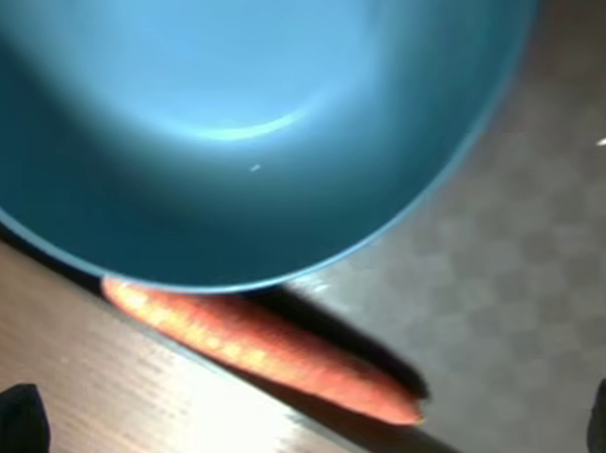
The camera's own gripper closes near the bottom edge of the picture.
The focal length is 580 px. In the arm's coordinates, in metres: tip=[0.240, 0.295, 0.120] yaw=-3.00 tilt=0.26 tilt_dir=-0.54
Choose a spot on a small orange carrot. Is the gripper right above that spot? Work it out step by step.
Small orange carrot: at (233, 331)
Where the gripper would land: (375, 225)
Gap right in the picture: about -0.050 m
Gap up in the picture: about -0.038 m
Picture right, in the arm's axes = (cos(yaw), sin(yaw)) = (cos(-3.00), sin(-3.00)) = (-0.990, -0.141)
Picture up, in the arm's axes = (-sin(yaw), cos(yaw)) = (0.141, -0.990)
Move = gap right * picture right + gap up * picture up = -0.050 * (-0.990, -0.141) + (-0.038) * (0.141, -0.990) = (0.044, 0.045) m
Goal = tip + move = (0.240, 0.295) + (0.044, 0.045) = (0.284, 0.340) m
Length of the move = sqrt(0.044^2 + 0.045^2) = 0.063 m
Lined up (within 0.02 m)? 0.063 >= 0.02, so no
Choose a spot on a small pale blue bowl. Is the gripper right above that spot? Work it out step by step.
Small pale blue bowl: at (201, 80)
Where the gripper would land: (375, 225)
Gap right in the picture: about -0.065 m
Gap up in the picture: about 0.053 m
Picture right, in the arm's axes = (cos(yaw), sin(yaw)) = (cos(-3.00), sin(-3.00)) = (-0.990, -0.141)
Picture up, in the arm's axes = (-sin(yaw), cos(yaw)) = (0.141, -0.990)
Move = gap right * picture right + gap up * picture up = -0.065 * (-0.990, -0.141) + 0.053 * (0.141, -0.990) = (0.072, -0.043) m
Goal = tip + move = (0.240, 0.295) + (0.072, -0.043) = (0.312, 0.252) m
Length of the move = sqrt(0.072^2 + (-0.043)^2) = 0.084 m
Lined up (within 0.02 m)? 0.084 >= 0.02, so no
